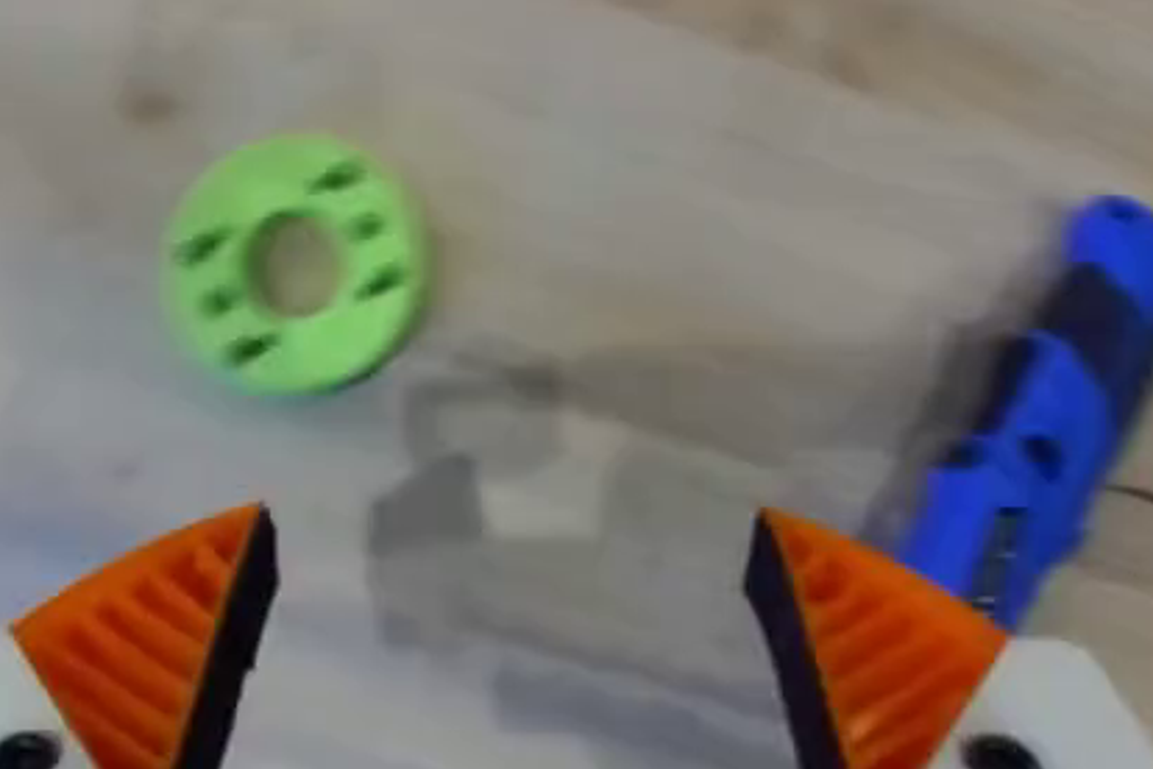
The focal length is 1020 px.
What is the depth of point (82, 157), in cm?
37.4
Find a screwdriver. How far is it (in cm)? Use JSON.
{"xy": [1040, 413], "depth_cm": 33.9}
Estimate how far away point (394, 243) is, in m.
0.354
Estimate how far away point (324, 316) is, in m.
0.358
